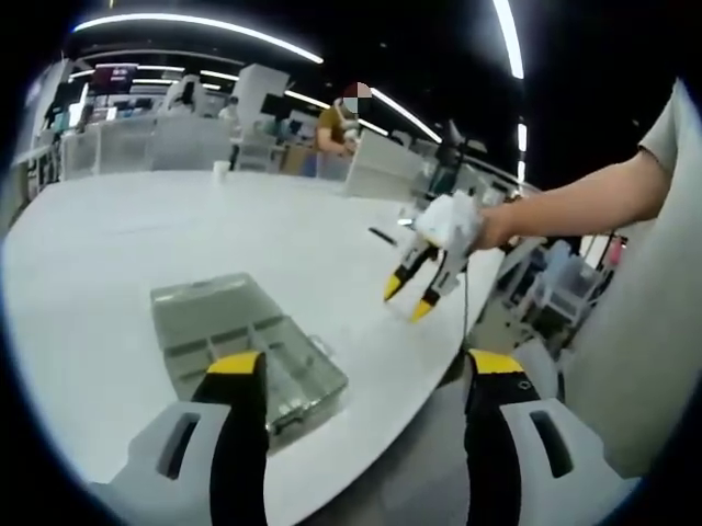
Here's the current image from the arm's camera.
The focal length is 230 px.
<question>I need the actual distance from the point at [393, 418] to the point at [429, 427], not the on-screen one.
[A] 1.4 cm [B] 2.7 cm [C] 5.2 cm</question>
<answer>[C] 5.2 cm</answer>
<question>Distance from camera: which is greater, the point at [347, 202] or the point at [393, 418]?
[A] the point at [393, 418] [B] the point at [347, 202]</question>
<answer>[B] the point at [347, 202]</answer>
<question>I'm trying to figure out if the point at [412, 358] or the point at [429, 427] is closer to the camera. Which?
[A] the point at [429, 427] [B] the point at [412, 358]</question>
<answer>[A] the point at [429, 427]</answer>
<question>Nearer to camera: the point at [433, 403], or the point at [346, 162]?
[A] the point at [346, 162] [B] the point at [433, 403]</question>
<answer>[B] the point at [433, 403]</answer>
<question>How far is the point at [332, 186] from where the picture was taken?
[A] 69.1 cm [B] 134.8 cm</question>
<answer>[B] 134.8 cm</answer>
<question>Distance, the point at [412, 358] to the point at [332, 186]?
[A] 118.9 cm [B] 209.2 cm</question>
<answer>[A] 118.9 cm</answer>
